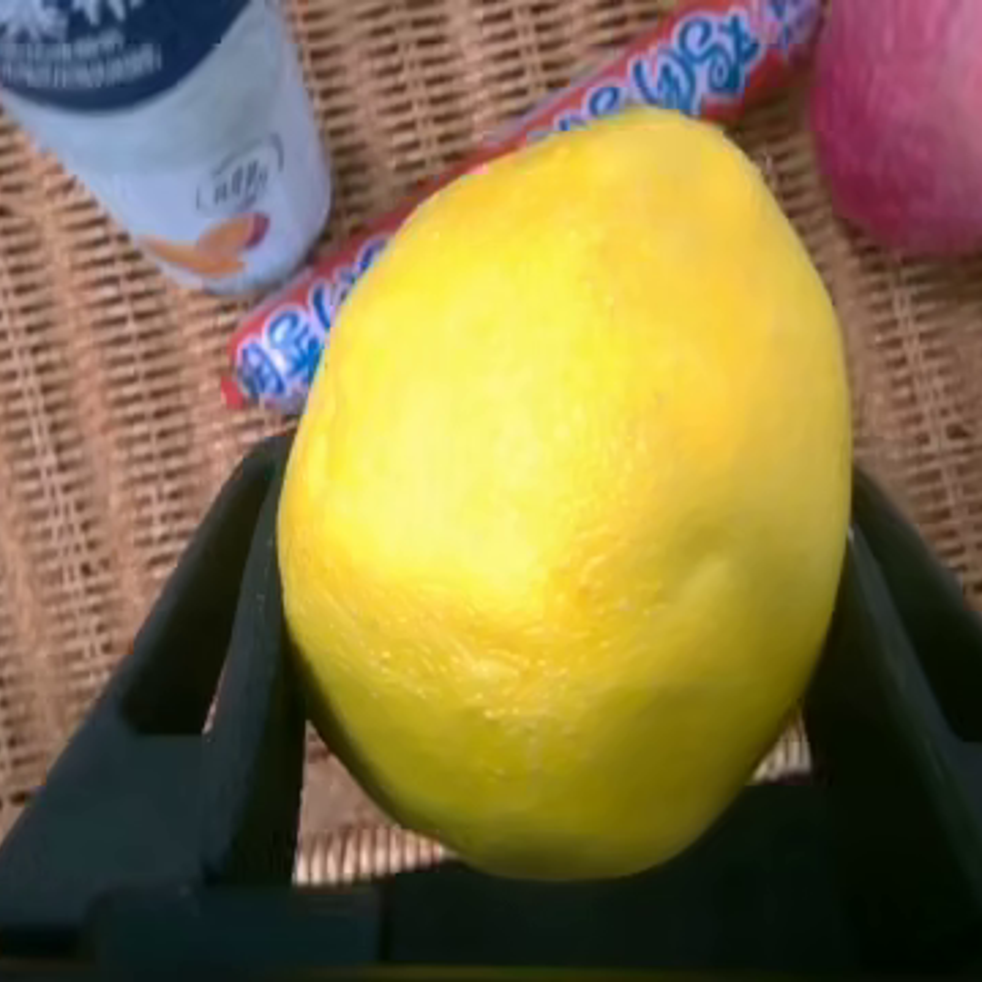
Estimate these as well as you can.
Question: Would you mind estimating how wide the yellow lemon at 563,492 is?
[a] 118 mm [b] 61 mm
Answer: [b]

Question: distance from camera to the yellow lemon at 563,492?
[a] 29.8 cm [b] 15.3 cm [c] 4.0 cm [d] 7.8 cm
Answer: [d]

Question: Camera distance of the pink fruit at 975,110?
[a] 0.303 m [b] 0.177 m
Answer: [b]

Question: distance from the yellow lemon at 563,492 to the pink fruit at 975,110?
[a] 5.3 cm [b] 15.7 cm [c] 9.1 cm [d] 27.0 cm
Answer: [b]

